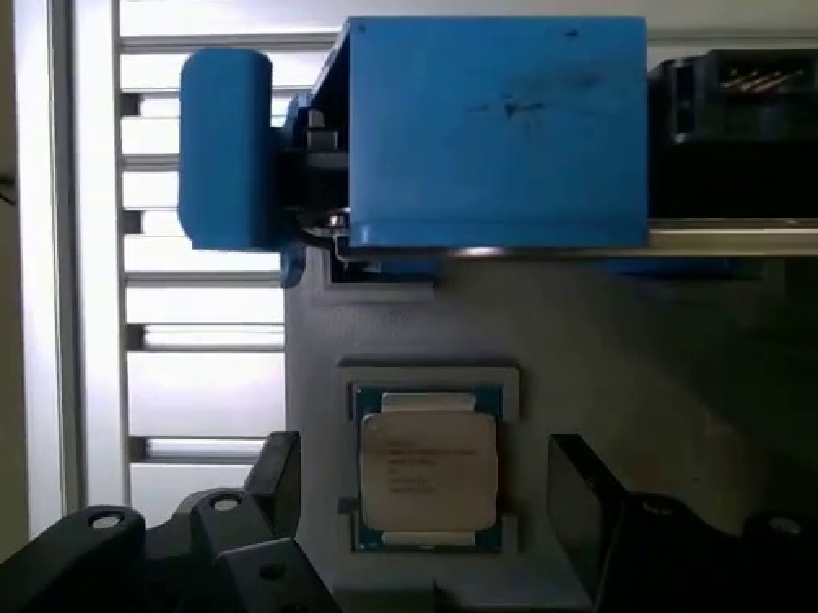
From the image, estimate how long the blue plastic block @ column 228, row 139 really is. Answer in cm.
1.5 cm
